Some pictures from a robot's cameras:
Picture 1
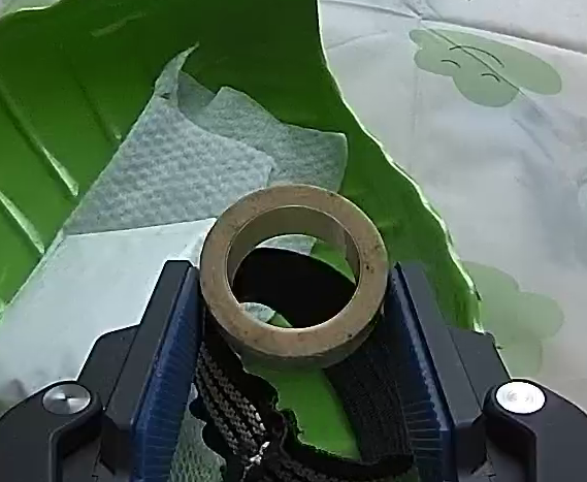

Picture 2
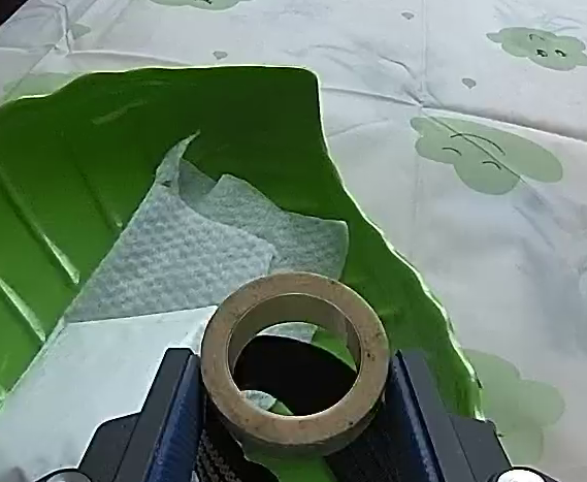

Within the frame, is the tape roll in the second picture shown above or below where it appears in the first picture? Below
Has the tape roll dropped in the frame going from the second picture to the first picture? No
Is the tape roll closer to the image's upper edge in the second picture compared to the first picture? No
